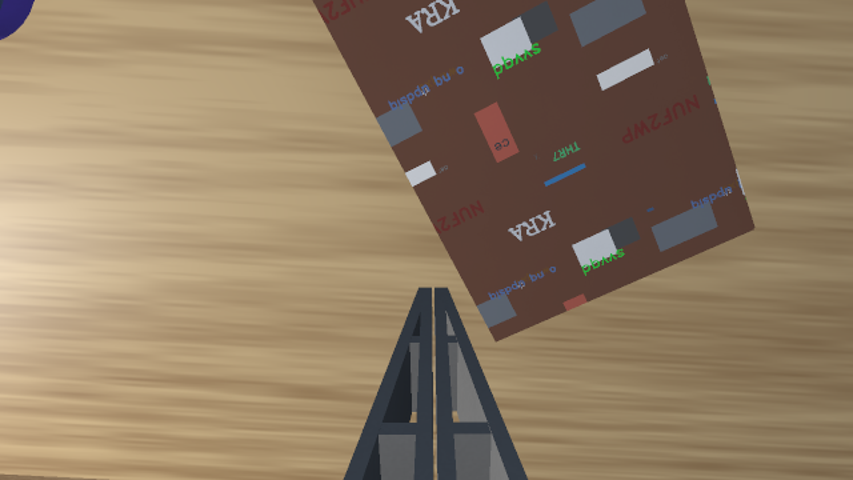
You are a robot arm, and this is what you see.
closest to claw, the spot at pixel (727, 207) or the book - the book
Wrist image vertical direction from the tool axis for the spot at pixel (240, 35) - up
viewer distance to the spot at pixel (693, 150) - 0.192 m
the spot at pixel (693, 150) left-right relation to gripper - right
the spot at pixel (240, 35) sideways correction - left 0.080 m
